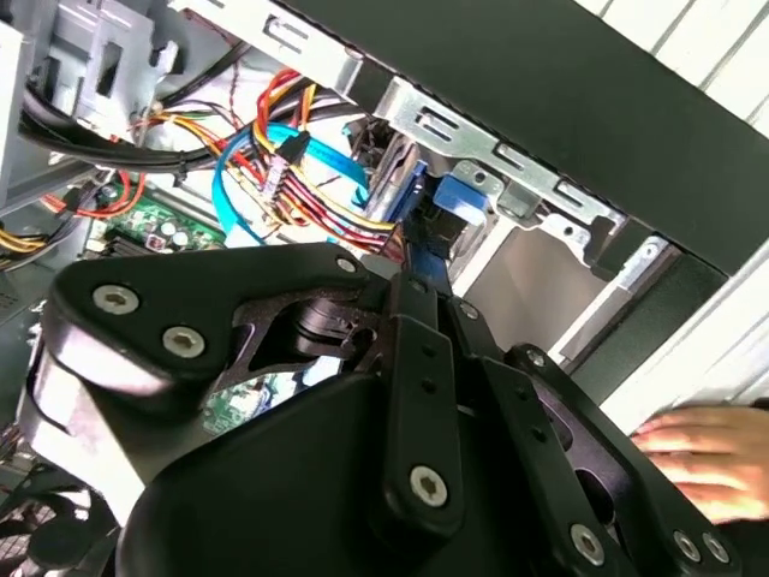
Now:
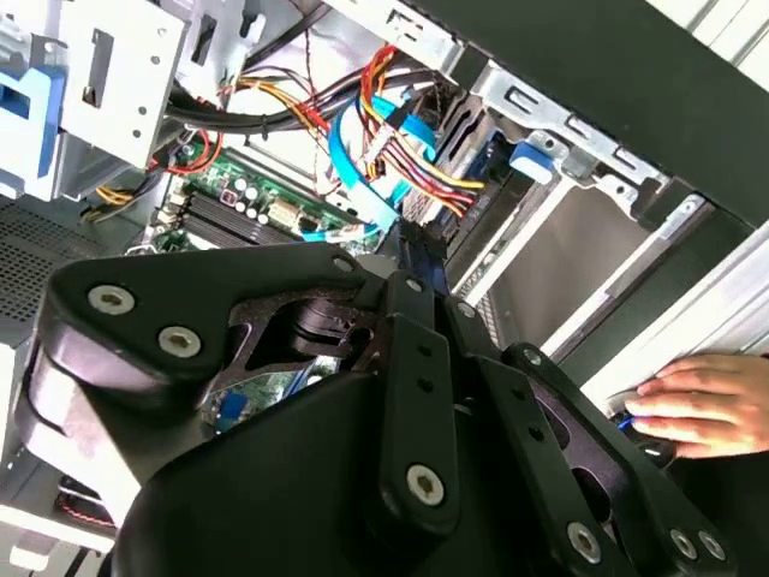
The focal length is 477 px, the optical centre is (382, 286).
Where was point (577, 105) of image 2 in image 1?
[505, 130]
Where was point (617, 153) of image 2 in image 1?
[558, 187]
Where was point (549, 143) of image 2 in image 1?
[480, 177]
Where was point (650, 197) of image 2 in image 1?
[604, 239]
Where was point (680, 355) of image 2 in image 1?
[661, 409]
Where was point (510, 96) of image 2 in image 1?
[422, 120]
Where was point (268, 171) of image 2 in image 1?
[201, 214]
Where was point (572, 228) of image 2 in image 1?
[530, 274]
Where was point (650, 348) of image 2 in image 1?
[629, 400]
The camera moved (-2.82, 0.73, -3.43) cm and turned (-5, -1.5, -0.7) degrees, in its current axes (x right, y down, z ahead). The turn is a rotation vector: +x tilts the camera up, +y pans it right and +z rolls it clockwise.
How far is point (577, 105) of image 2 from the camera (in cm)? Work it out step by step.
Match in image 1: (505, 130)
Lens distortion: small
With the camera's turn undone = (505, 130) rotated by (5, 1.5, 0.7) degrees = (525, 83)
Disparity in x = 525 - 577 = -52 px
Pixels from centre = 525 - 382 = 143 px
Depth = (focal length * move right - pixels from centre * move ahead) / disparity = (477 * (-2.82) - 143 * (-3.43)) / (-52) = (-1345.14 - (-490.49)) / (-52) = -854.65 / (-52) = 16.4 cm
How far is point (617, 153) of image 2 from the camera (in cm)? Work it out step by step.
Match in image 1: (558, 187)
Lens distortion: small
With the camera's turn undone = (558, 187) rotated by (5, 1.5, 0.7) degrees = (578, 144)
Disparity in x = 578 - 617 = -39 px
Pixels from centre = 578 - 382 = 196 px
Depth = (focal length * move right - pixels from centre * move ahead) / disparity = (477 * (-2.82) - 196 * (-3.43)) / (-39) = (-1345.14 - (-672.28)) / (-39) = -672.86 / (-39) = 17.3 cm
